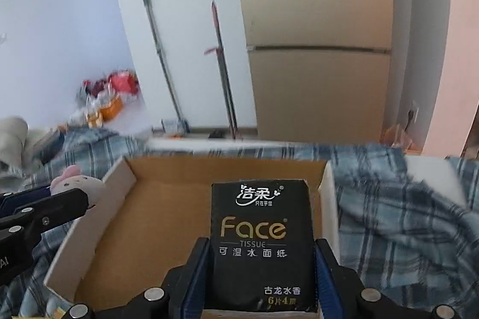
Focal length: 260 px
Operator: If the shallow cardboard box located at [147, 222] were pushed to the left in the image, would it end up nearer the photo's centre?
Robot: No.
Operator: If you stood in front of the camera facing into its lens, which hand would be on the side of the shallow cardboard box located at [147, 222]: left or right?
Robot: Right.
